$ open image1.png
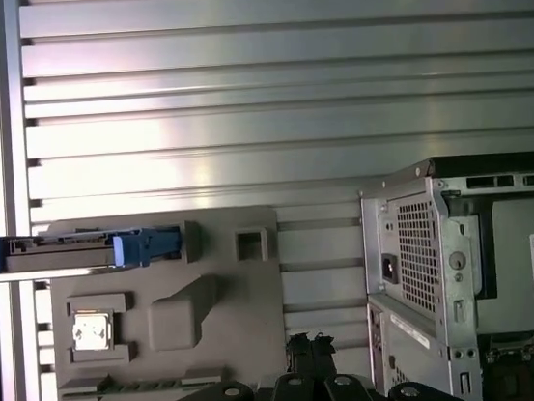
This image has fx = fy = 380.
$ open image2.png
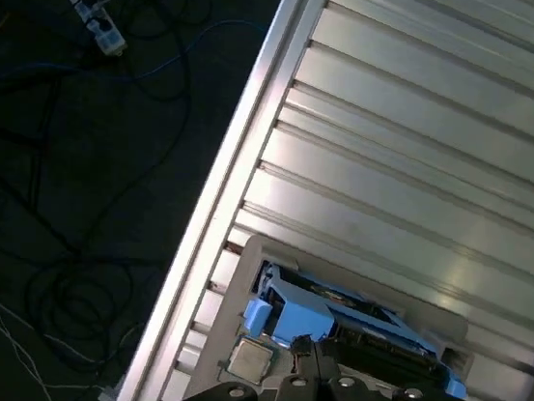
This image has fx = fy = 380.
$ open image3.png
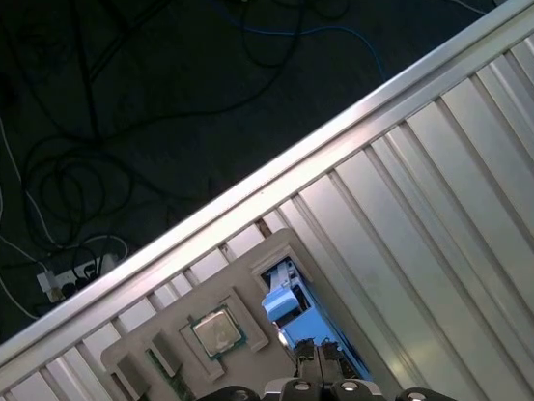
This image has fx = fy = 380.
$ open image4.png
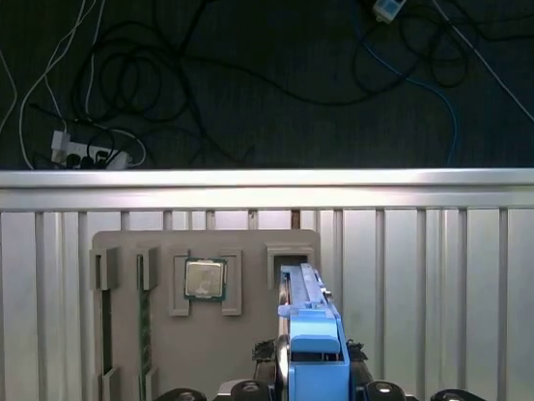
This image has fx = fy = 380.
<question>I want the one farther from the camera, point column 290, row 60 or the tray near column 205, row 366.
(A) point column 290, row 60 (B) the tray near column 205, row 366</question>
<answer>(A) point column 290, row 60</answer>
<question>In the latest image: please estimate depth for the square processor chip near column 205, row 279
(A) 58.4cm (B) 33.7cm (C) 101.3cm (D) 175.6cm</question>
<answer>(B) 33.7cm</answer>
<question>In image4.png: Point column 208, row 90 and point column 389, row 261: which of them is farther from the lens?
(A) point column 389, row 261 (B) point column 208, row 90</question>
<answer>(B) point column 208, row 90</answer>
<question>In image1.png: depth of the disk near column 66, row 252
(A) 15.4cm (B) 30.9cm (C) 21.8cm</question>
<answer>(C) 21.8cm</answer>
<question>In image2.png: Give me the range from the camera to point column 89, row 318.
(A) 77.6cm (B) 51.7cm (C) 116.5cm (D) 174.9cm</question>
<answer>(C) 116.5cm</answer>
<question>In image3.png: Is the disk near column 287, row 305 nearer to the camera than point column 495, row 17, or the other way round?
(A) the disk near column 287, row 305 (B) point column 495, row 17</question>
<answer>(A) the disk near column 287, row 305</answer>
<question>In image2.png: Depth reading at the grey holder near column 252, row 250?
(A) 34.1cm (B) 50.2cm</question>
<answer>(A) 34.1cm</answer>
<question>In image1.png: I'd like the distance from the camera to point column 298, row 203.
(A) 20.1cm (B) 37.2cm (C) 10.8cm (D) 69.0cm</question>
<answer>(B) 37.2cm</answer>
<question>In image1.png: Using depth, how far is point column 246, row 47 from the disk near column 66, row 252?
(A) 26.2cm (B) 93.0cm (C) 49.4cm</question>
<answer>(A) 26.2cm</answer>
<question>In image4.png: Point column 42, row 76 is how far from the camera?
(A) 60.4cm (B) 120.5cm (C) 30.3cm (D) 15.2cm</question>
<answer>(B) 120.5cm</answer>
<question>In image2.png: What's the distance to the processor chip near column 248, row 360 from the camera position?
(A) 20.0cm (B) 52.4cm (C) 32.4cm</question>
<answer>(C) 32.4cm</answer>
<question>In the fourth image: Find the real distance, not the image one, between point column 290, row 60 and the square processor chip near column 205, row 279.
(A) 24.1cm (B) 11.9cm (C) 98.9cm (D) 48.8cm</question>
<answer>(C) 98.9cm</answer>
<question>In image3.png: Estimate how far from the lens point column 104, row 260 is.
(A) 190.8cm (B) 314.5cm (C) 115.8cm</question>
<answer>(C) 115.8cm</answer>
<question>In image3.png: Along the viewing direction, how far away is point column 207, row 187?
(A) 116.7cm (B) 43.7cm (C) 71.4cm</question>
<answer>(A) 116.7cm</answer>
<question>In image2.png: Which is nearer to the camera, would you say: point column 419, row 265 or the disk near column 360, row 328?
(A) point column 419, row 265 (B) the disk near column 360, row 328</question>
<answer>(B) the disk near column 360, row 328</answer>
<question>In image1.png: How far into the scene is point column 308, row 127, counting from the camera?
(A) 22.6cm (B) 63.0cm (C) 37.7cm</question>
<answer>(C) 37.7cm</answer>
